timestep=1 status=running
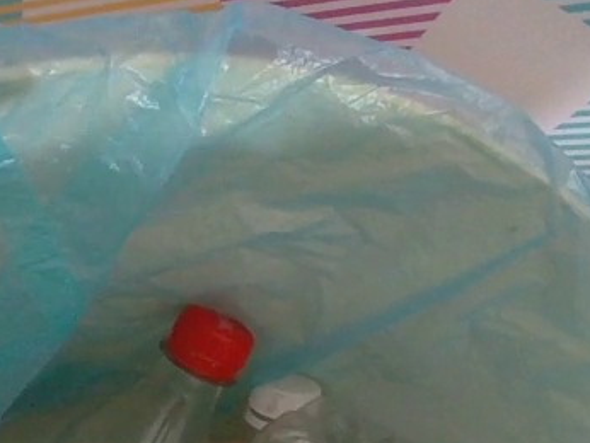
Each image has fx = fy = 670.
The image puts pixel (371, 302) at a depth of 23.7 cm.
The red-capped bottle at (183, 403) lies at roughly 25.4 cm from the camera.
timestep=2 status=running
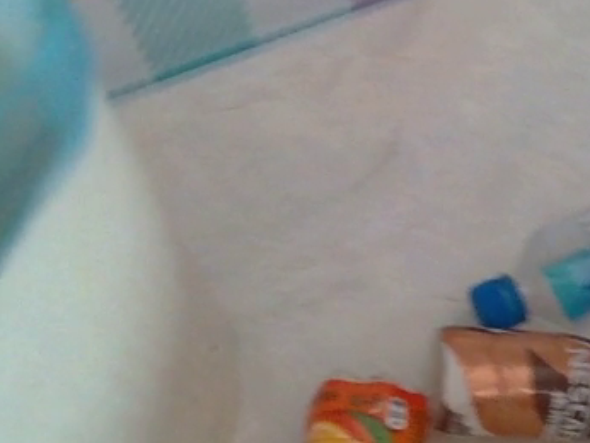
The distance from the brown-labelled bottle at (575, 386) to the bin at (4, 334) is 25.4 cm.
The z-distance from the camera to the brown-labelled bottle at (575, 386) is 31.1 cm.
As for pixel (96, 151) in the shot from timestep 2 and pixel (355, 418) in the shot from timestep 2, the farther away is pixel (355, 418) in the shot from timestep 2.
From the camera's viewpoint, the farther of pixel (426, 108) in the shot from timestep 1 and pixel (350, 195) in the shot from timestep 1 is pixel (350, 195) in the shot from timestep 1.
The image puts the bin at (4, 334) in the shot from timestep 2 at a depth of 17.8 cm.
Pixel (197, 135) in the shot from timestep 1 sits 15.4 cm from the camera.
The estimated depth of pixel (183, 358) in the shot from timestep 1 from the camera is 25.1 cm.
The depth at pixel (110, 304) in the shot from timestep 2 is 23.0 cm.
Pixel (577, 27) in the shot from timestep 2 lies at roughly 49.8 cm from the camera.
